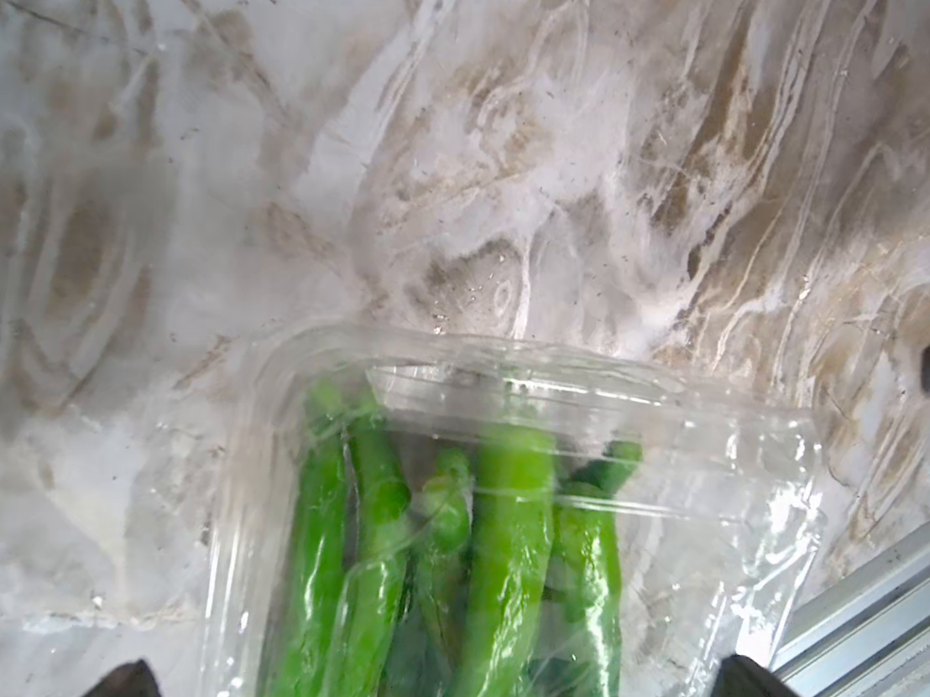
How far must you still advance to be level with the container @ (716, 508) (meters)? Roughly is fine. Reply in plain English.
Along the tool axis, the container @ (716, 508) sits beyond the tool tip by 0.10 m.
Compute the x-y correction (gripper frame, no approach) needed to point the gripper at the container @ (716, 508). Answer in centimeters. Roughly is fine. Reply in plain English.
Aligning the claw with the container @ (716, 508) in the gripper's own frame takes 10 cm right and 5 cm down.
